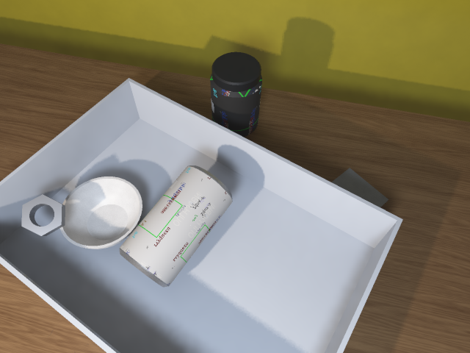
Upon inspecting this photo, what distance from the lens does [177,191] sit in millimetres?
386

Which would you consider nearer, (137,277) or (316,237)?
(137,277)

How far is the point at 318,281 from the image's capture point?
413mm

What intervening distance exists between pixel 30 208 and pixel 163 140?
7.77 inches

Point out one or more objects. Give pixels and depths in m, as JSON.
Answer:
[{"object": "nut", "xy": [31, 211], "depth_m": 0.390}, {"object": "jar", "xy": [236, 92], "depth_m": 0.460}]

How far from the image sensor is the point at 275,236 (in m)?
0.444

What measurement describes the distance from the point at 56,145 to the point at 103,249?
5.32 inches

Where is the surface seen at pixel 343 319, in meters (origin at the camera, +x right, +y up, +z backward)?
(0.110, -0.145, -0.370)

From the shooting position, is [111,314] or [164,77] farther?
[164,77]

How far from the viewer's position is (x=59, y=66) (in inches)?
24.22

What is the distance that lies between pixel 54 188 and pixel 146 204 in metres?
0.118

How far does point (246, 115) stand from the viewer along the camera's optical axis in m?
0.491

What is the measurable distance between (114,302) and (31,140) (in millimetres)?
280

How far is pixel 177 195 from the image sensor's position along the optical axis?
0.383 meters

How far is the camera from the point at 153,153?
51.2cm

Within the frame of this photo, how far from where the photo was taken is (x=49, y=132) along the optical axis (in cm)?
53.4

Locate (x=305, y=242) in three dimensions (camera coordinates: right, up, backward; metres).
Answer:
(0.085, -0.079, -0.440)
